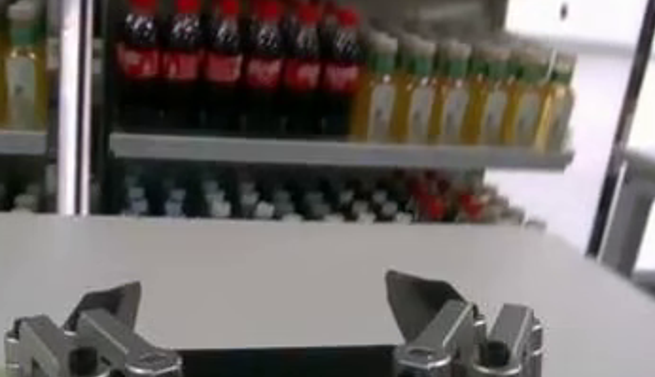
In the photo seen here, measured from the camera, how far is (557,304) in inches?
19.51

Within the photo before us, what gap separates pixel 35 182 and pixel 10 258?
0.82 meters

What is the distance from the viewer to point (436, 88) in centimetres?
116.8

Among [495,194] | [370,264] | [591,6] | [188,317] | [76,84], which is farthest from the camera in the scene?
[591,6]

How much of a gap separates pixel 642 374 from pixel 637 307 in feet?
0.33

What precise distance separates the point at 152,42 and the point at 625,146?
81.5cm

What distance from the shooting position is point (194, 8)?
102.0 cm

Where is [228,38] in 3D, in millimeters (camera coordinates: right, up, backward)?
(-170, 252, -1036)

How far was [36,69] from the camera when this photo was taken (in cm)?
95.1

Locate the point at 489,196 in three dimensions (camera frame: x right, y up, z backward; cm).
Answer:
(34.4, -1.4, -141.5)

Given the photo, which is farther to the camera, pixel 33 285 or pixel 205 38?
pixel 205 38

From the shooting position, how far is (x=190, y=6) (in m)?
1.02

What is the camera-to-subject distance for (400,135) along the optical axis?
1.18 meters

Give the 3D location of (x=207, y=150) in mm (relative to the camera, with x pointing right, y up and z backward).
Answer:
(-207, 64, -1048)

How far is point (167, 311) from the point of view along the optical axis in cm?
39.9

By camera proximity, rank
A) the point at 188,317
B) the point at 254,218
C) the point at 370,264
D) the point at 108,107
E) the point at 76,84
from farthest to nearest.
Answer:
the point at 254,218 > the point at 108,107 > the point at 76,84 > the point at 370,264 > the point at 188,317

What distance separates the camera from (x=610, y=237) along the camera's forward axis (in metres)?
1.18

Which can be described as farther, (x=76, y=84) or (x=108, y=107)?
(x=108, y=107)

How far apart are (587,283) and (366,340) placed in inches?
9.04

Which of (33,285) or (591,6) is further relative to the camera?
(591,6)

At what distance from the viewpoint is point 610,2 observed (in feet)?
6.09

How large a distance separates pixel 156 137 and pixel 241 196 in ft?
0.77

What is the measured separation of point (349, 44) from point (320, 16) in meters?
0.07
